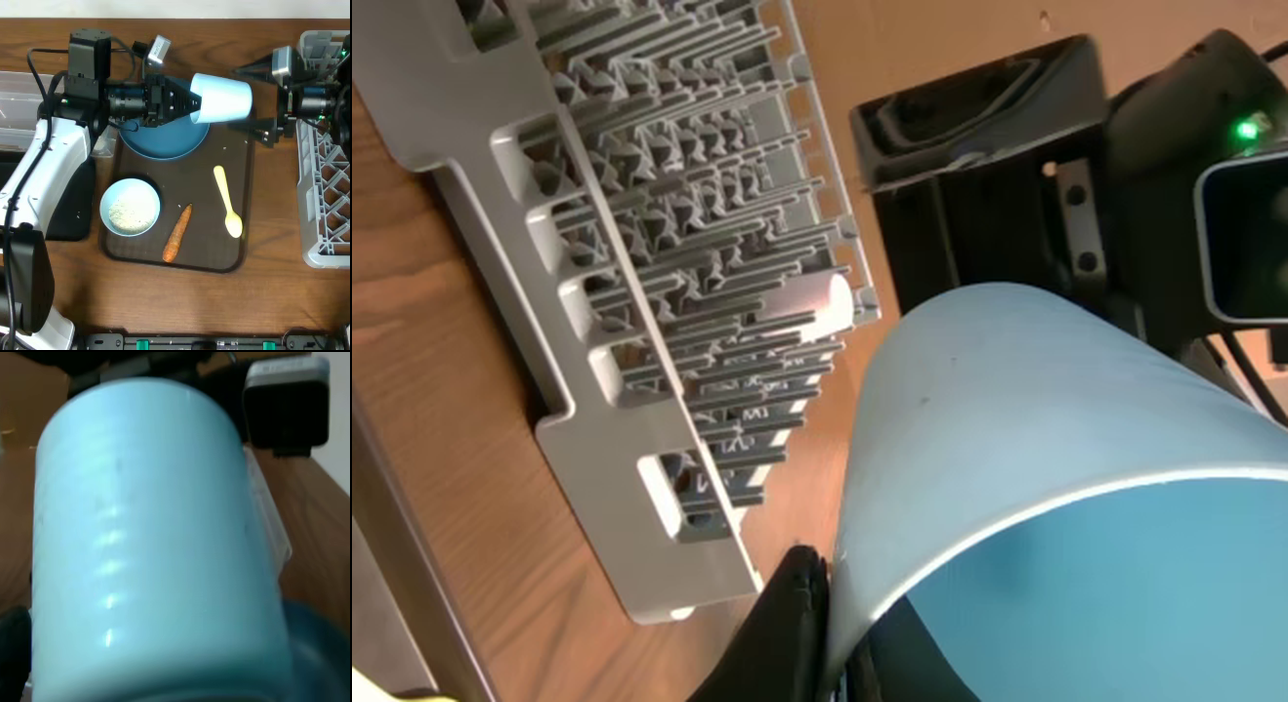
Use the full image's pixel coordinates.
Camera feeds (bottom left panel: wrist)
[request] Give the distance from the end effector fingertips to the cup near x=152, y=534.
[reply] 3.3 cm
